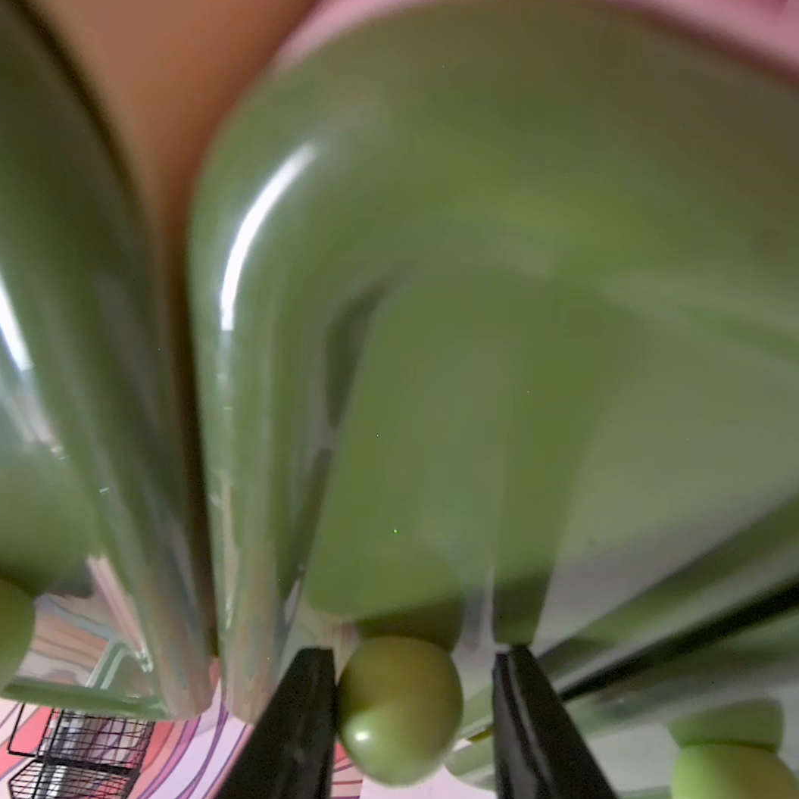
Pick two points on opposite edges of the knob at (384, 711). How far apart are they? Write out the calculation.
True size ≈ 2.1 cm
Opposite edges: (341, 711), (463, 711)
Size in pixels = 463 - 341 = 122 px
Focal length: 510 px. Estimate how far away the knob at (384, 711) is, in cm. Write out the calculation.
Distance = focal length · true size / size in pixels = 510 · 2.1 / 122 = 8.8 cm
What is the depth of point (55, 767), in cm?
60.4
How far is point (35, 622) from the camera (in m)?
0.096
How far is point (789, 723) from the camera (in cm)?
9.7
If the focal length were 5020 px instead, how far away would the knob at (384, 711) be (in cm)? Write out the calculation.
Distance = focal length · true size / size in pixels = 5020 · 2.1 / 122 = 86.4 cm
